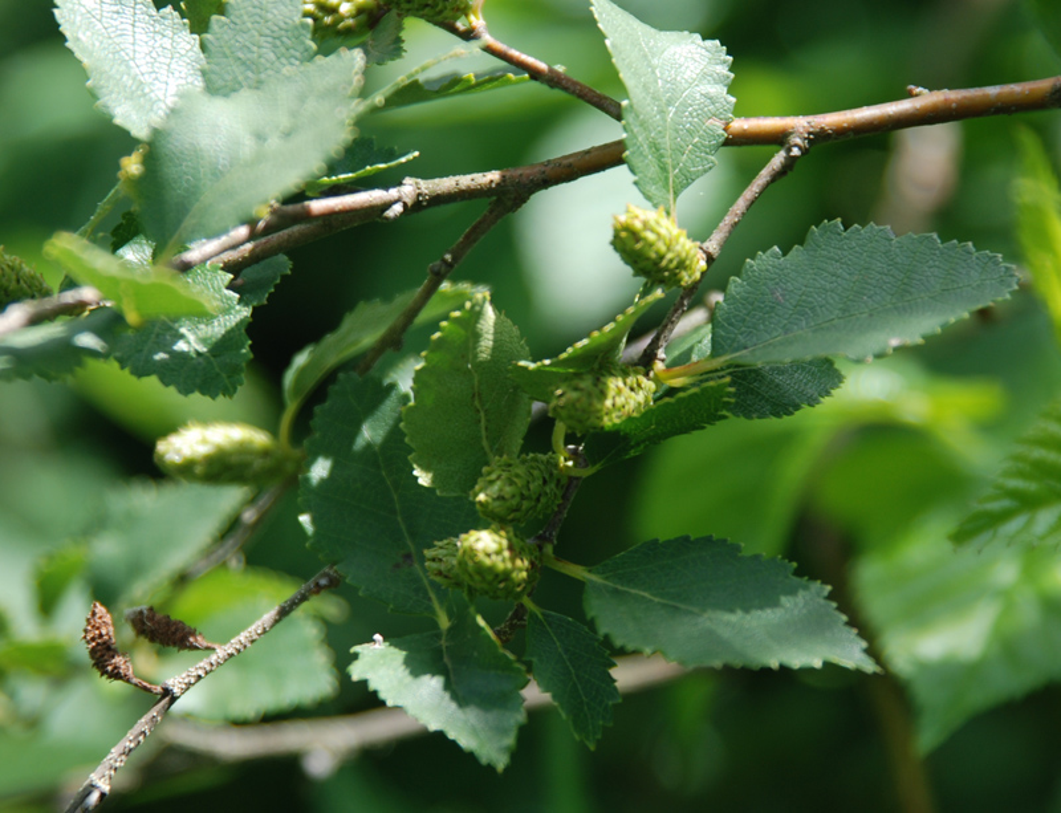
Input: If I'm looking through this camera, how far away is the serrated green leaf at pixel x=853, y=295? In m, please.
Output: I'd estimate 0.162 m.
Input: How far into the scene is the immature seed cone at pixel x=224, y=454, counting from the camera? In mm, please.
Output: I'd say 185 mm.
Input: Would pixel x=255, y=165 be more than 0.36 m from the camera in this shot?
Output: no
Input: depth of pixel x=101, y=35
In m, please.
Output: It's about 0.163 m away.
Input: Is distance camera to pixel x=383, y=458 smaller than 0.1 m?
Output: no
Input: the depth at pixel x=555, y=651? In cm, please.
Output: Somewhere near 16.1 cm.
